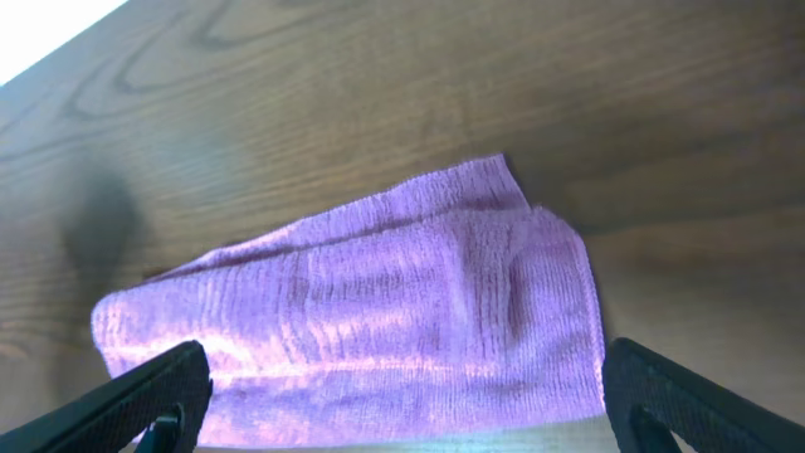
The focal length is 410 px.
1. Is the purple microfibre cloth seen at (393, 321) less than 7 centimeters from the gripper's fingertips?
no
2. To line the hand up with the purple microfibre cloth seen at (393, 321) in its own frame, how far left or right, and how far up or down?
left 0.3 centimeters, down 5.1 centimeters
